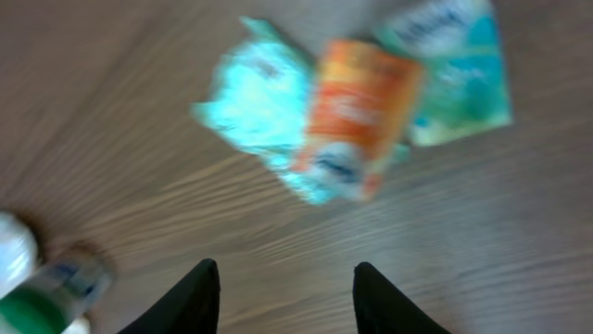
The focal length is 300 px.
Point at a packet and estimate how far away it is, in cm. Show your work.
Location: (369, 80)
Endpoints: (329, 186), (380, 50)
Span in the image = √((380 − 329)² + (186 − 50)²) = 145 px
Physical span ≈ 7.6 cm
Distance = focal length × physical span ÷ span in the image = 300 × 7.6 ÷ 145 = 15.7 cm
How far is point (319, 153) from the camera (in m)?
0.167
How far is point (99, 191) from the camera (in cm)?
31.1
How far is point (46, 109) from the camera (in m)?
0.280
